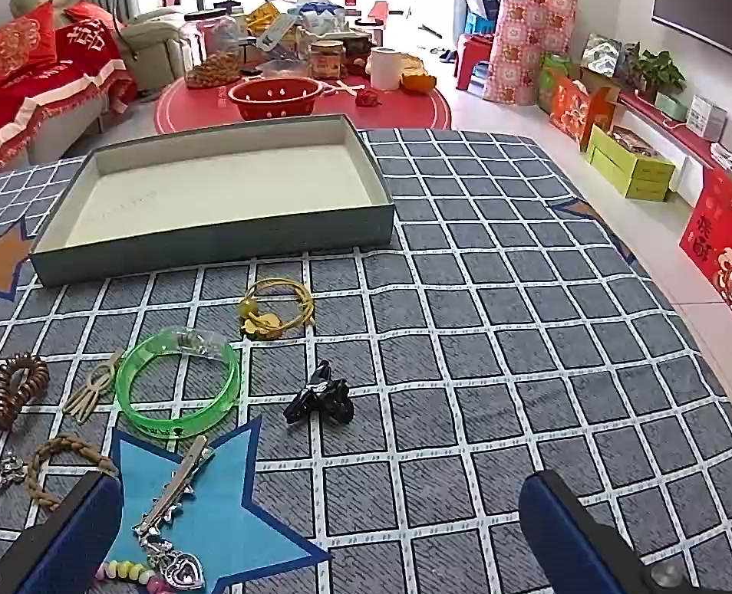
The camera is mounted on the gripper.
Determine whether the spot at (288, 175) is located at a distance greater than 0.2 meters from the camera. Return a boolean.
True
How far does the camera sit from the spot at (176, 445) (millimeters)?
It's roughly 228 millimeters from the lens.
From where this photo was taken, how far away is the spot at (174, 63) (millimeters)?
That's 2201 millimeters.
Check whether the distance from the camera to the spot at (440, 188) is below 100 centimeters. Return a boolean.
True
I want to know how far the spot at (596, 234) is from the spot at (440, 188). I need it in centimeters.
The distance is about 15.6 centimeters.
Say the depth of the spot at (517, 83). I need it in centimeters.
I'd estimate 235.2 centimeters.
